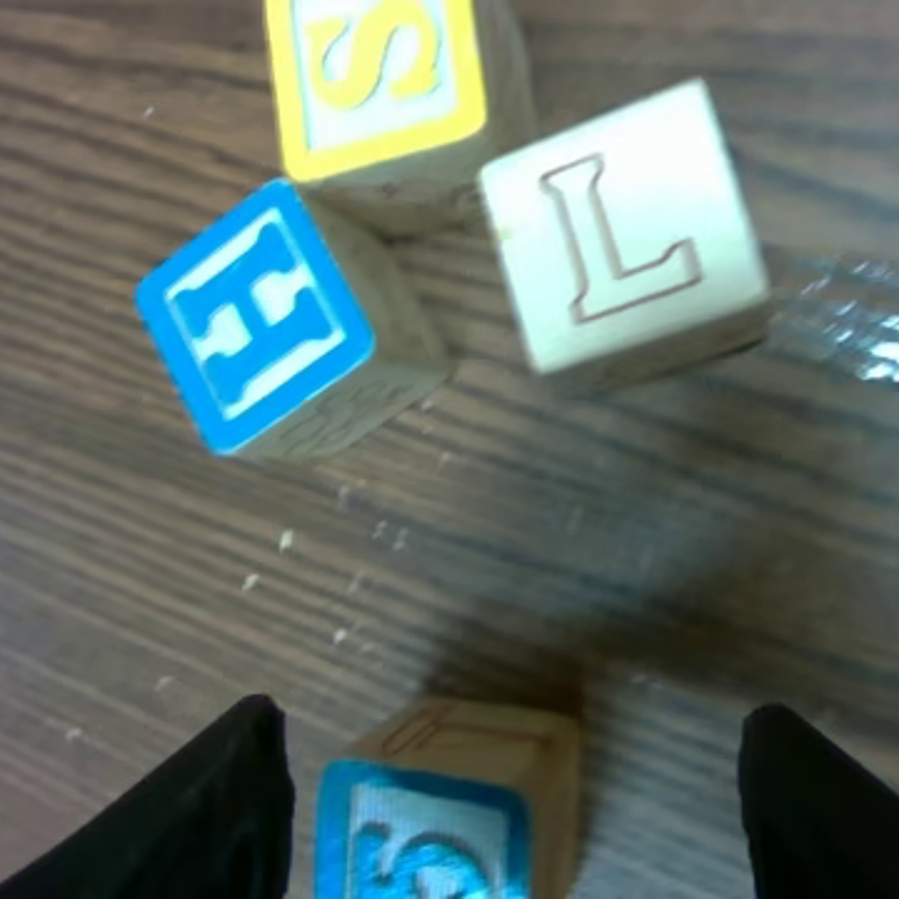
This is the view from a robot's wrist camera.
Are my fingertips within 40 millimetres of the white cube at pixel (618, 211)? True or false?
false
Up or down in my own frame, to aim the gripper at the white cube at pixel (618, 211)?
up
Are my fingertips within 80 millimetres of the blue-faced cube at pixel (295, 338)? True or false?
true
